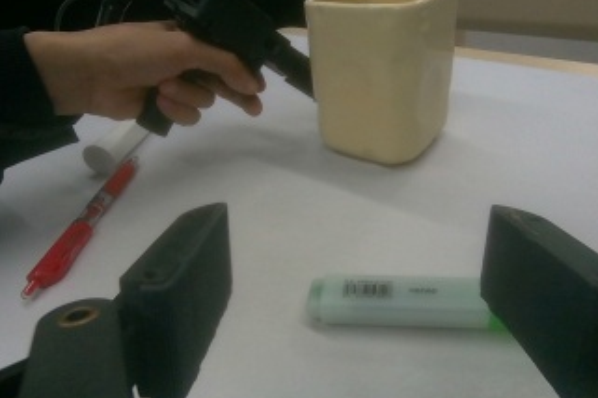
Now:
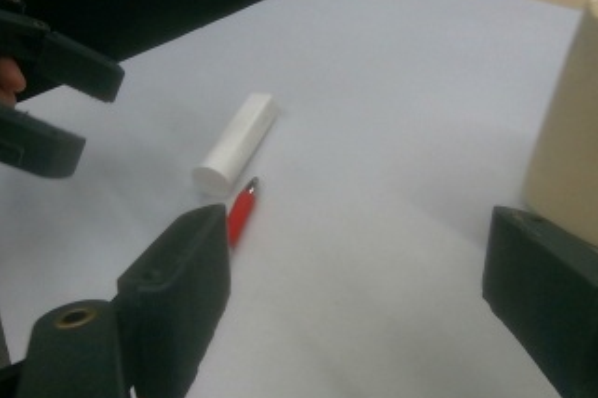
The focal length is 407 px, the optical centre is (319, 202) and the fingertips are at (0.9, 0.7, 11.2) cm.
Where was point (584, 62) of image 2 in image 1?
[314, 32]
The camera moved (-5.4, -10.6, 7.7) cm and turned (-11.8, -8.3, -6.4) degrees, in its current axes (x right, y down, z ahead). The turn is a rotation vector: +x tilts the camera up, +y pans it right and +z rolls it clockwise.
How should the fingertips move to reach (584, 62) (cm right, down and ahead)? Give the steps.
Same point in image 1: (314, 32)
Lens distortion: small
With the camera's turn undone = (314, 32) rotated by (11.8, 8.3, 6.4) degrees = (403, -76)
Parallax in x = 403 - 584 = -181 px
Pixels from centre = 403 - 319 = 84 px
Depth = (focal length * move right - pixels from centre * move ahead) / parallax = (407 * (-5.4) - 84 * 7.7) / (-181) = (-2197.8 - 646.8) / (-181) = -2844.6 / (-181) = 15.7 cm
Right of the camera = (x - centre x) * depth / focal length = (584 - 319) * 15.7 / 407 = 10.2 cm
Down from the camera = (y - centre y) * depth / focal length = (62 - 202) * 15.7 / 407 = -5.4 cm
From the fingertips = (right, down, depth) - fingertips = (10.2, -5.4, 15.7) - (0.9, 0.7, 11.2) = (9.3, -6.1, 4.5) cm
Between the fingers? no
